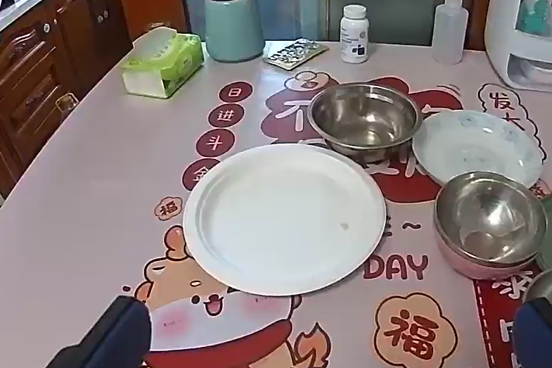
Between saying the tissue box seen at <162, 65> is on the photo's right and saying it is on the photo's left, which is accurate, the second or the first? Format: JSON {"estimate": "the second"}
To tow the tissue box seen at <162, 65> further from the centre of the photo, which side of it should the rope be tied to, right or left? Format: JSON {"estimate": "left"}
Suppose a tracker confused the two and placed the pill bottle seen at <355, 33> at the squeeze bottle seen at <450, 26>'s location. In the image, is its error toward the right or left? Format: JSON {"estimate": "right"}
On the horizontal interval spanning the centers of the teal canister and the pill bottle seen at <355, 33>, which end, left or right, is the pill bottle seen at <355, 33> at? Format: JSON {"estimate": "right"}
